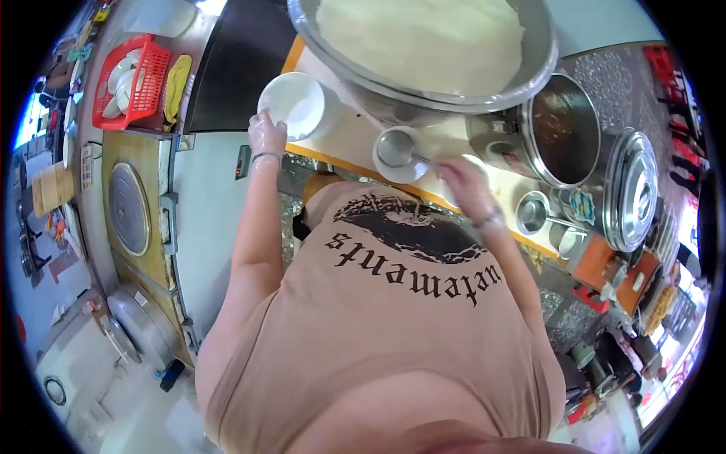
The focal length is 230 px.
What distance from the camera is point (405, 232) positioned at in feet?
0.812

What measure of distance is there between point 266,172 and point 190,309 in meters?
0.992

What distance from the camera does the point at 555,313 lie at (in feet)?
5.251

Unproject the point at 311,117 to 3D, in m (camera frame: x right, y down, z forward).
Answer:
(-0.122, -0.269, 0.495)

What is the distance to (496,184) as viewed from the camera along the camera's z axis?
72.4cm

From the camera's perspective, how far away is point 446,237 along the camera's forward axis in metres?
0.254

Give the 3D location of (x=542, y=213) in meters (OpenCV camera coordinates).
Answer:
(0.722, -0.069, 0.726)

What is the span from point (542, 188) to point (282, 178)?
4.566 ft

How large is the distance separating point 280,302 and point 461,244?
20.1 centimetres

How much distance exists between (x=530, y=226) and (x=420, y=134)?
1.913 ft

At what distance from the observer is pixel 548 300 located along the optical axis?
64.04 inches

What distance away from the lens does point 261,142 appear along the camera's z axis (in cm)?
39.2

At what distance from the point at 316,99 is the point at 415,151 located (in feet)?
1.106

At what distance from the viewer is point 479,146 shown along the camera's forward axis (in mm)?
649

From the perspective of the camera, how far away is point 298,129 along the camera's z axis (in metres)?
0.512

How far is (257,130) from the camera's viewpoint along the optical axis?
1.290 ft

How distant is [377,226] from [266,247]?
205 mm

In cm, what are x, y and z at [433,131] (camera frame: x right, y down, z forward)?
(21.9, -30.7, 64.6)
